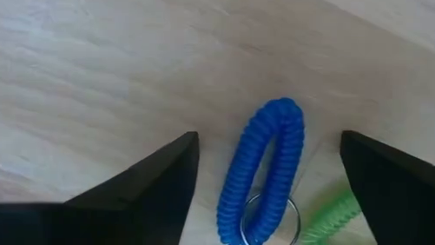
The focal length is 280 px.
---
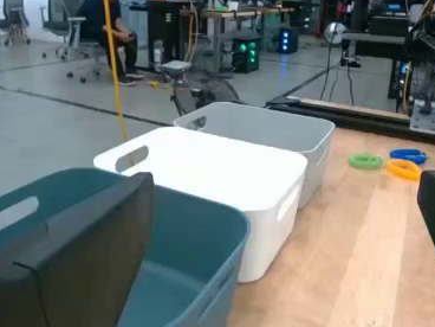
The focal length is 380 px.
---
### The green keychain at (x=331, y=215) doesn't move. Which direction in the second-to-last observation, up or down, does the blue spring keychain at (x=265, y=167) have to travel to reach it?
down

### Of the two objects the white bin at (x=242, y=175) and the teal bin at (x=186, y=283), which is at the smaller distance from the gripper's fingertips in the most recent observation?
the teal bin

